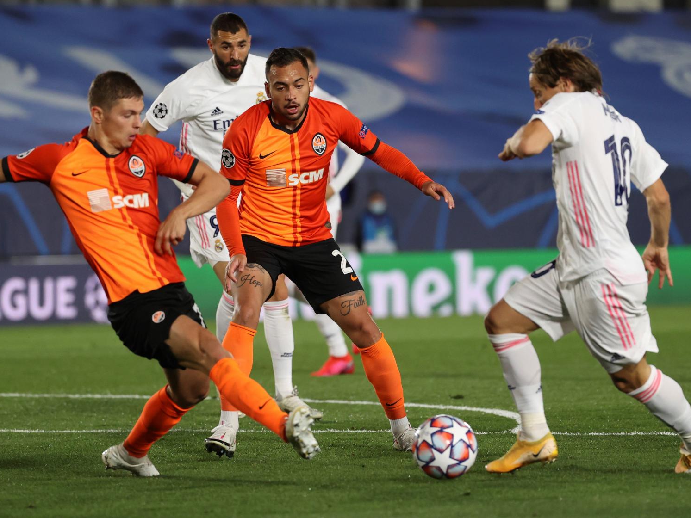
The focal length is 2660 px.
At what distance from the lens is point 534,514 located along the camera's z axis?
9.91 metres

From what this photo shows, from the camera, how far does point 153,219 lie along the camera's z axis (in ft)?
37.9

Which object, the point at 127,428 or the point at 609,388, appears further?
the point at 609,388

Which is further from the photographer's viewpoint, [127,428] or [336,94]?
[336,94]

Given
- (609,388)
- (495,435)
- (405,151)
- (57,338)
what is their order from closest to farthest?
(495,435) → (609,388) → (57,338) → (405,151)

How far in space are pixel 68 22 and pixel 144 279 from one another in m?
35.9

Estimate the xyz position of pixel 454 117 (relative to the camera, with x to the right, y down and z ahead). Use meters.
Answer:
(1.99, -2.58, 48.35)

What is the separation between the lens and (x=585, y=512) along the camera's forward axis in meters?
9.91

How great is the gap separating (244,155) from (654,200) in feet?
8.07

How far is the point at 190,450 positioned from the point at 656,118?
37032 millimetres

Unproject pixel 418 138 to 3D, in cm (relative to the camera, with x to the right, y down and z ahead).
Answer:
(131, -216, 4741)

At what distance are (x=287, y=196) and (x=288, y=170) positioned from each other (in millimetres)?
146

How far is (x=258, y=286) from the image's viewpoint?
43.1 feet

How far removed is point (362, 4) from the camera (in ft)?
181

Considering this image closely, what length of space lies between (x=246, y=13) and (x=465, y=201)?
9360 millimetres

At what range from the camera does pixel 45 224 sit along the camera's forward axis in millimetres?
36583

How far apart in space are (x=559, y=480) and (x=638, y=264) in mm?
984

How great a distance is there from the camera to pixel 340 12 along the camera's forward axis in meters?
49.3

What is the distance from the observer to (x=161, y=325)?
11.0 metres

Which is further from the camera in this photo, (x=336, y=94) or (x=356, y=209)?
(x=336, y=94)

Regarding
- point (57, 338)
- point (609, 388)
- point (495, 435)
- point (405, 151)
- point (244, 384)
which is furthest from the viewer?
point (405, 151)

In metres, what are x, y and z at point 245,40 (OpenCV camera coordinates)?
(-0.59, -1.30, 15.82)

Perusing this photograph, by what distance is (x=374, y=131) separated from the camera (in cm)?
4556
